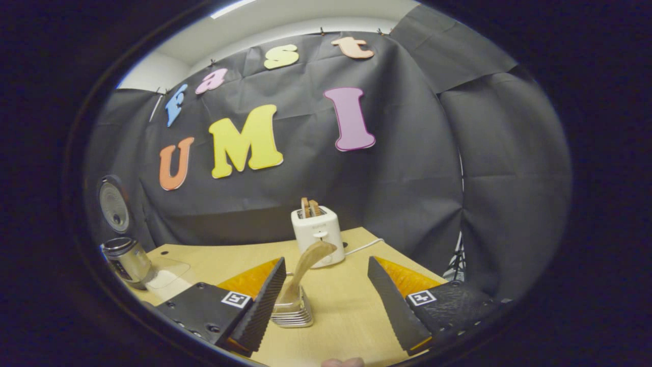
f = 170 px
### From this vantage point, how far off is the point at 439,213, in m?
0.576 m

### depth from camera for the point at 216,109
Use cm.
61.3 cm

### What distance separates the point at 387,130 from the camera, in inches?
23.4 in

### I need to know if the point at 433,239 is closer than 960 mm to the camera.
Yep

